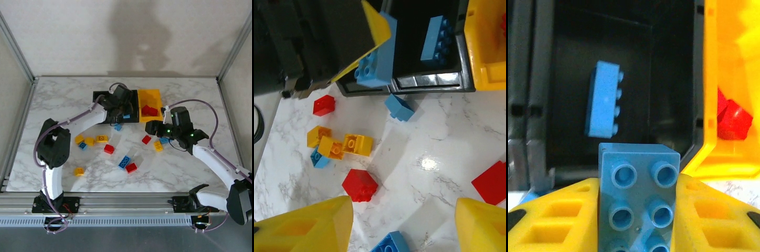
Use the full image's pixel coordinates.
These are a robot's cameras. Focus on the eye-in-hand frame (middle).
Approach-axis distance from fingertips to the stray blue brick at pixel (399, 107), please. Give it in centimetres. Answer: About 20.0 centimetres.
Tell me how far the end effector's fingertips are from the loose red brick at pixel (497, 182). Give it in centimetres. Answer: About 14.6 centimetres.
